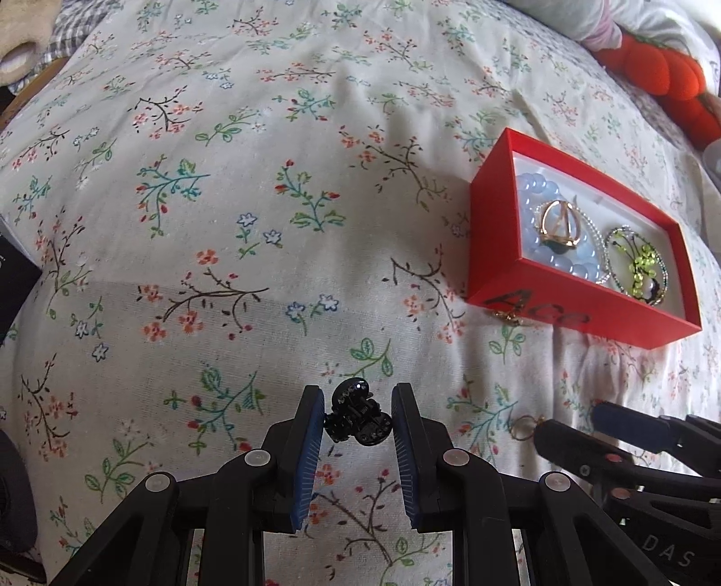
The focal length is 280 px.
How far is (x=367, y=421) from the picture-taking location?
0.115 metres

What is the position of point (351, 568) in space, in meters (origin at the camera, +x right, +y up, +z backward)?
(-0.004, -0.116, -0.112)

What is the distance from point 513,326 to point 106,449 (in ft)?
0.736

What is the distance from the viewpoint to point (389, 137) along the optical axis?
20.6 cm

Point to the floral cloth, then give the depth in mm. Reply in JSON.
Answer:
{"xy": [225, 226], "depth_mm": 158}

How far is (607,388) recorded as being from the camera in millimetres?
173

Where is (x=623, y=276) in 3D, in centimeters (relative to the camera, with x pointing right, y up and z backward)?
(16.9, 1.8, -16.5)

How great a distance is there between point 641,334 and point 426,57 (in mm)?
337

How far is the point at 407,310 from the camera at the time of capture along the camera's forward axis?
0.535ft

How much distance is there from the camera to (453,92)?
0.267 m

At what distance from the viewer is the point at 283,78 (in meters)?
0.212

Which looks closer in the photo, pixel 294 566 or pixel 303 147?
pixel 294 566

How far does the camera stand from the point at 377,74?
25.0 centimetres

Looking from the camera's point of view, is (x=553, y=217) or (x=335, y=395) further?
(x=553, y=217)

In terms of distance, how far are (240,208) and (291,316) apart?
67mm

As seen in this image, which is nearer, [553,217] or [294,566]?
[294,566]

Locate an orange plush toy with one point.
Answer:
(663,77)

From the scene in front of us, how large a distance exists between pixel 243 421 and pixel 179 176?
0.140 meters

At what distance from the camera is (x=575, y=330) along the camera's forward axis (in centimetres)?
18.6
